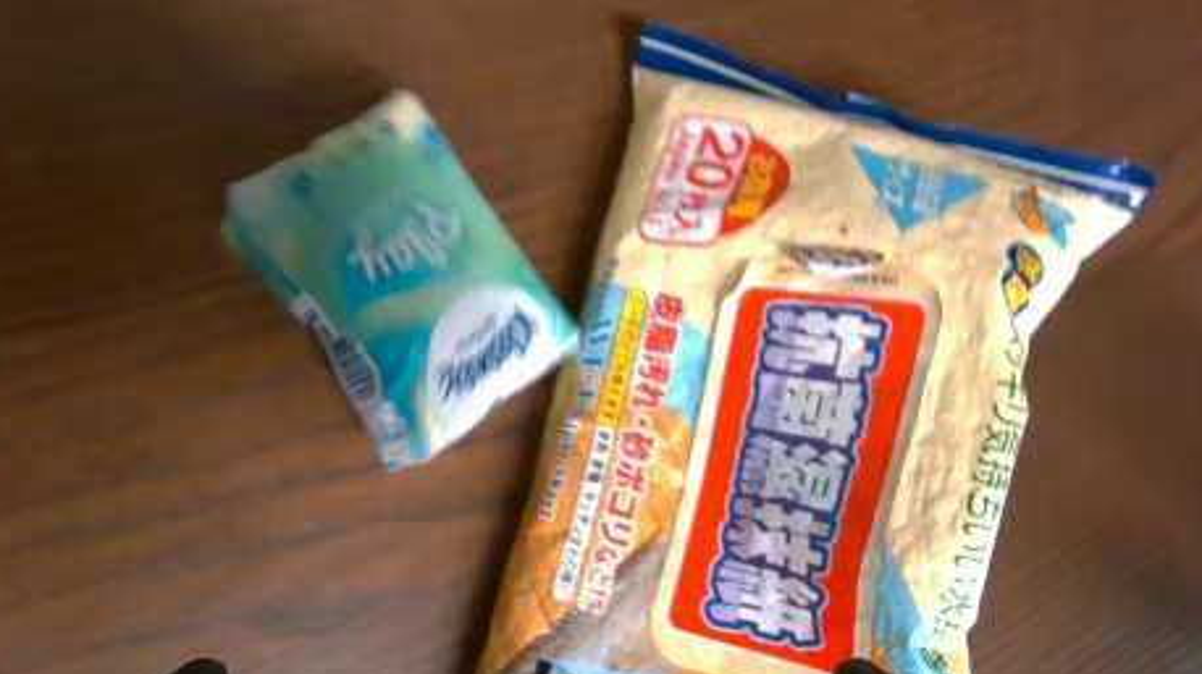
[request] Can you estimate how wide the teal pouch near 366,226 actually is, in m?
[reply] Edge to edge, the teal pouch near 366,226 spans 0.05 meters.
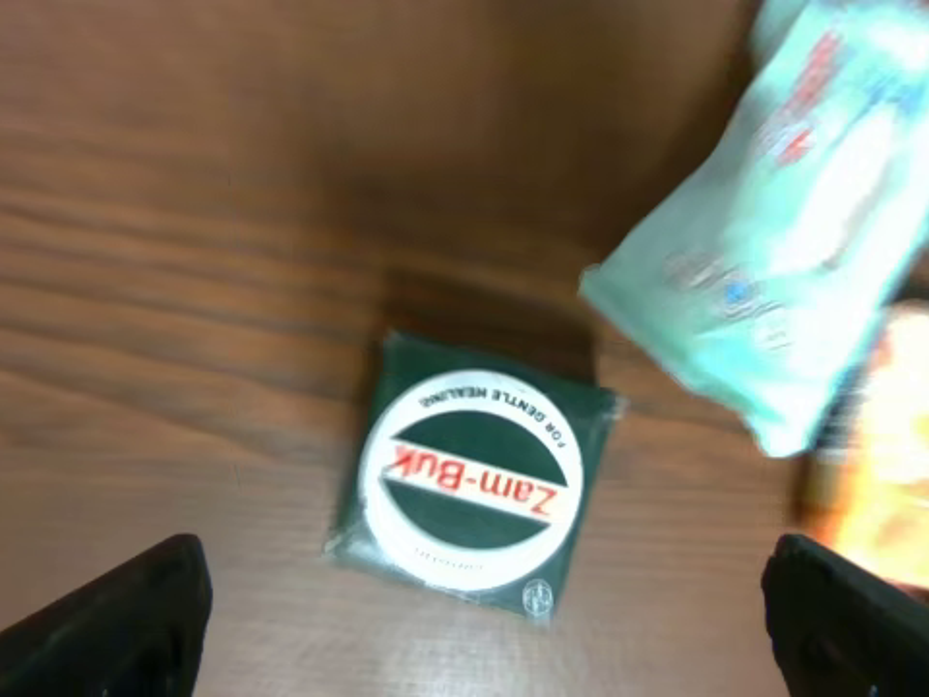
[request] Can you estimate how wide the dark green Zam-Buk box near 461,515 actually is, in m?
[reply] Edge to edge, the dark green Zam-Buk box near 461,515 spans 0.06 meters.
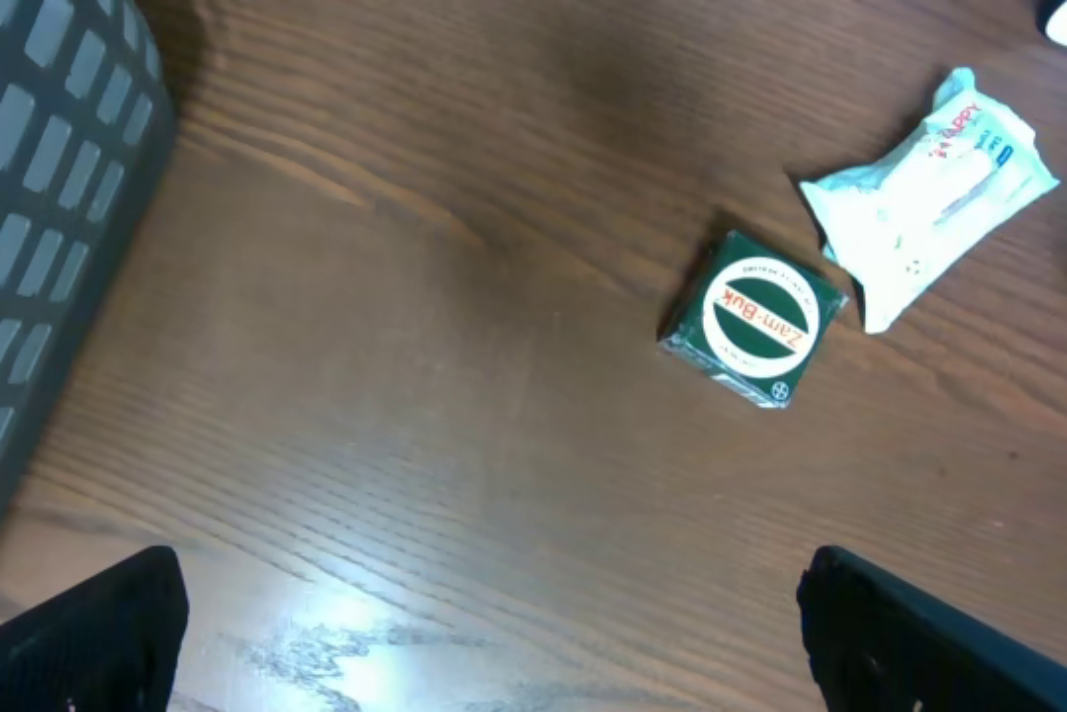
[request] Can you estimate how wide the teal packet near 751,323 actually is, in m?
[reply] Edge to edge, the teal packet near 751,323 spans 0.06 meters.
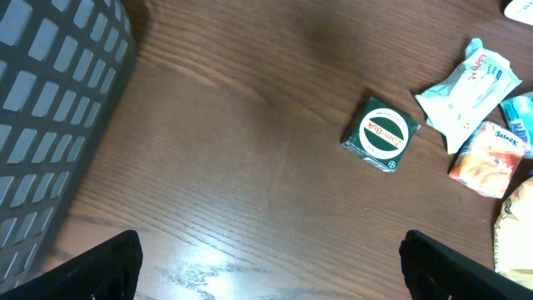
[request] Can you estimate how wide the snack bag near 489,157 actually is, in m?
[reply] Edge to edge, the snack bag near 489,157 spans 0.06 meters.
